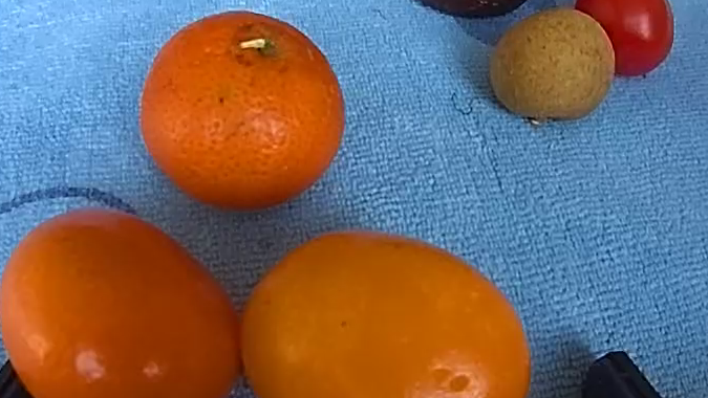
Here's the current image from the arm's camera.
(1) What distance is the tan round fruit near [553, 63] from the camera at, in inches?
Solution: 5.0 inches
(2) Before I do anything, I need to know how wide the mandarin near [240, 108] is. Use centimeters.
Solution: 3.8 centimeters
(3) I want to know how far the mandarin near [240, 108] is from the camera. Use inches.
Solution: 4.3 inches
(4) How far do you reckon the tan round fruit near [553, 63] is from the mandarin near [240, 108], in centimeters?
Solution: 6.6 centimeters
